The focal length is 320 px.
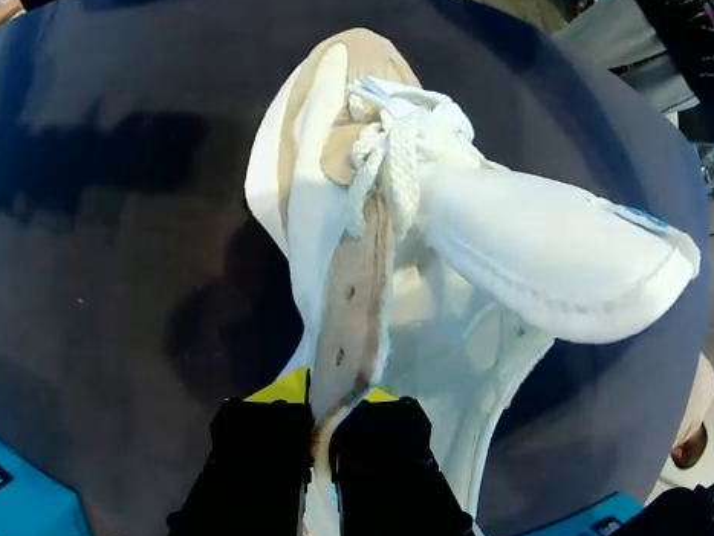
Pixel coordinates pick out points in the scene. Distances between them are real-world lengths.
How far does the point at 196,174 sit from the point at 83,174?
123 millimetres

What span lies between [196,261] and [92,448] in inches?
9.12

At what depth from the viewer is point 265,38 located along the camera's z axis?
23.2 centimetres

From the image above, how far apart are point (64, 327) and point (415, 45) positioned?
42.6 centimetres

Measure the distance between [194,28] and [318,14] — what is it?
0.12m

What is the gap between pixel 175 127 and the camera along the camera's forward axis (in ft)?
0.72

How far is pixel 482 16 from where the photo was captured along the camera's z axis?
0.27m

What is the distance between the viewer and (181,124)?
22.1 cm

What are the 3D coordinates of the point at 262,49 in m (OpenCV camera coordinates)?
(-0.081, -0.195, 0.232)

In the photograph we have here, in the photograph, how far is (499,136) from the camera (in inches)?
10.35

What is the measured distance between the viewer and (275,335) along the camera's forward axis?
231 millimetres

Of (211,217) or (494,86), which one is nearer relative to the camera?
(211,217)

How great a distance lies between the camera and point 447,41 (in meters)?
0.26

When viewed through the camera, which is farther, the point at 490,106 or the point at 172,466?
the point at 490,106

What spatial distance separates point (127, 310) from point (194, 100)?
0.19 m

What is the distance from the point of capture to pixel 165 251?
0.719ft

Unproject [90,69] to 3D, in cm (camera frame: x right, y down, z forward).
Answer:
(-27.6, -20.7, 20.3)

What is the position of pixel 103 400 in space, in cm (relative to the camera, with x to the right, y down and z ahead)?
(-22.1, 12.6, 20.5)

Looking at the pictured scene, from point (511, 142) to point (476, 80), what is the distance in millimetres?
70

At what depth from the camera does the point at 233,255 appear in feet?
0.74
